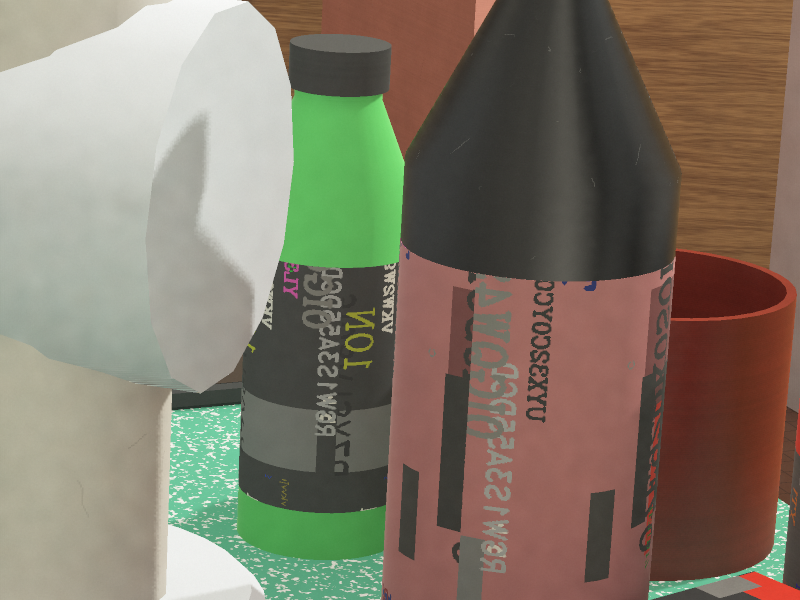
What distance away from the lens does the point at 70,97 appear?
0.63m

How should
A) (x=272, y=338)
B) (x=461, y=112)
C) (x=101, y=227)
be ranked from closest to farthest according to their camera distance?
1. (x=101, y=227)
2. (x=461, y=112)
3. (x=272, y=338)

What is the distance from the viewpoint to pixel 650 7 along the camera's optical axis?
3.50m

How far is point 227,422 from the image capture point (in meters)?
0.96

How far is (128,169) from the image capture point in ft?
2.05

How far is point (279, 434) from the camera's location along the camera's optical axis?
0.83 metres

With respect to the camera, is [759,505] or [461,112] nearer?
[461,112]

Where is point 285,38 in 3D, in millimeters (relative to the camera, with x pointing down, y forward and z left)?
(-331, 3523, 145)

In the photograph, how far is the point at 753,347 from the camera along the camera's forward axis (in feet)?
2.70

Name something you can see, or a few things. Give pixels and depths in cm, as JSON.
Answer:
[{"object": "bottle", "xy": [327, 318], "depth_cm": 81.5}]

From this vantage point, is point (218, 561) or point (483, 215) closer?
point (483, 215)

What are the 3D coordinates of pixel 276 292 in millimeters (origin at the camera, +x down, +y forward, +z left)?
(-2, 818, 36)

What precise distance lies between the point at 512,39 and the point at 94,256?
11.8 centimetres

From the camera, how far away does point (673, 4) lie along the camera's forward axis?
349.7cm

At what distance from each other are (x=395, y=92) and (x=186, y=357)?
97.68 inches

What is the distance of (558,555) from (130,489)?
0.11 m

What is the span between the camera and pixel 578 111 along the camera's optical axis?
66.7cm

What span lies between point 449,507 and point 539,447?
0.03 m
